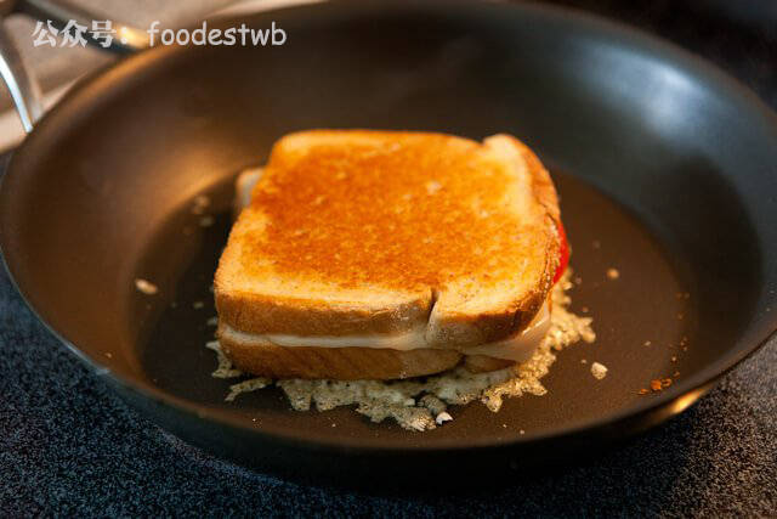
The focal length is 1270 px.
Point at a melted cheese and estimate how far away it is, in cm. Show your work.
Position in the image: (408, 339)
Edge pixels: (221, 332), (542, 339)
Size in the image = √((542 − 221)² + (339 − 332)²) = 321 px
Physical size ≈ 10.8 cm
Depth = focal length × physical size / size in the image = 1270 × 10.8 / 321 = 42.7 cm
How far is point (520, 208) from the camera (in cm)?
46.8
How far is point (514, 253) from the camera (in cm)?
44.6
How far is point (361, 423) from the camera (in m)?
0.42
